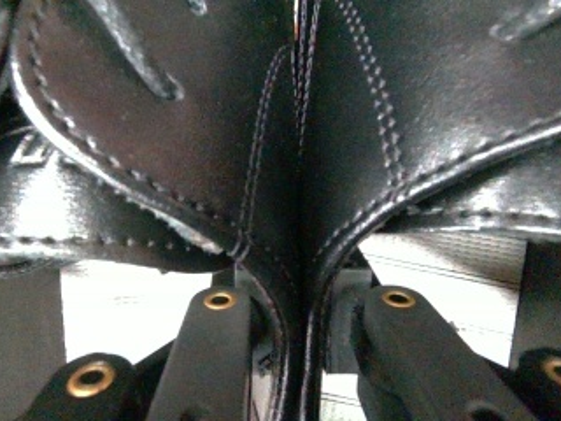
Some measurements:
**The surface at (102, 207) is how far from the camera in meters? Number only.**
0.058

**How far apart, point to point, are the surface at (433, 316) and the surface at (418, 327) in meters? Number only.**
0.005

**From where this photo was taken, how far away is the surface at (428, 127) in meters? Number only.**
0.064

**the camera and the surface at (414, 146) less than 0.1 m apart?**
yes

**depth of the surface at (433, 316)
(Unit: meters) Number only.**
0.070

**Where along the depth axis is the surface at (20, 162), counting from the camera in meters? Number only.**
0.057

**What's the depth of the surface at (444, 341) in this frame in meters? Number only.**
0.064

